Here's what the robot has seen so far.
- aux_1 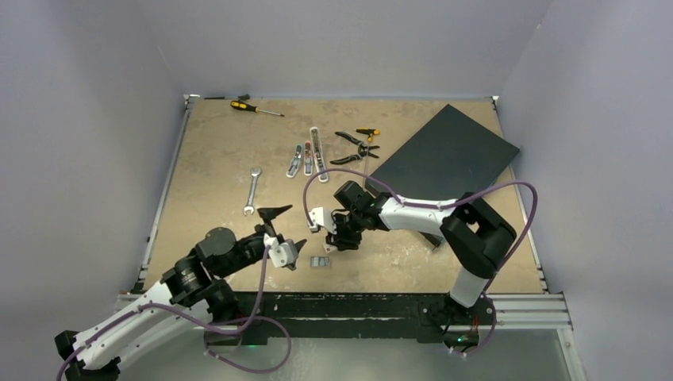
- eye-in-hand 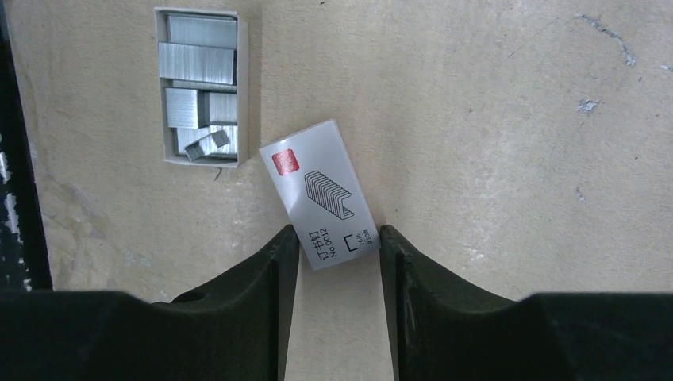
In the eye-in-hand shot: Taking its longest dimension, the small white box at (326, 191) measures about 5.4 cm.
